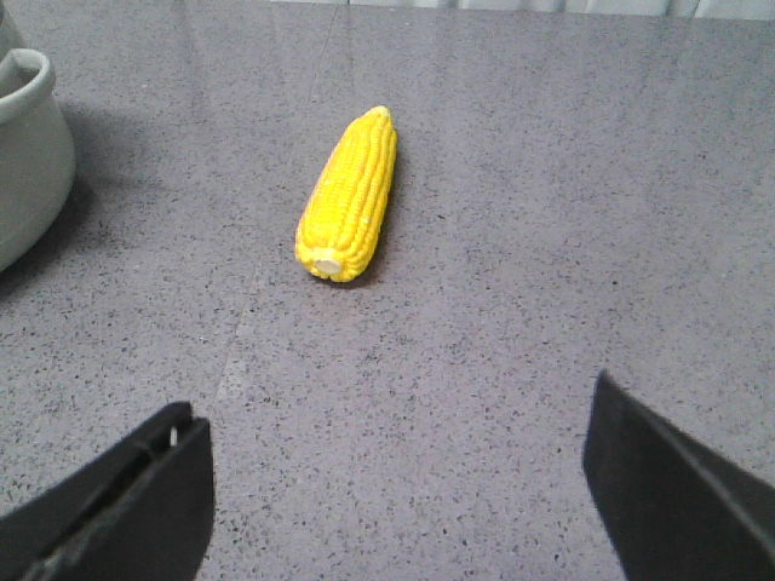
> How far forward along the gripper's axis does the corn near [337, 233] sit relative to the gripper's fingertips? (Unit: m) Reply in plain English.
Measured along the approach axis, the fingertips are short of the corn near [337, 233] by 0.249 m.
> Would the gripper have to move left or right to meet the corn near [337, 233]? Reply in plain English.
The lateral correction needed for the corn near [337, 233] is to the left.
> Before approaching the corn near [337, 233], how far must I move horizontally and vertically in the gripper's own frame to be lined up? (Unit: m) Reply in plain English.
In the end effector's frame, pointing the fingers straight at the corn near [337, 233] calls for a shift of 0.033 m left and 0.031 m down.
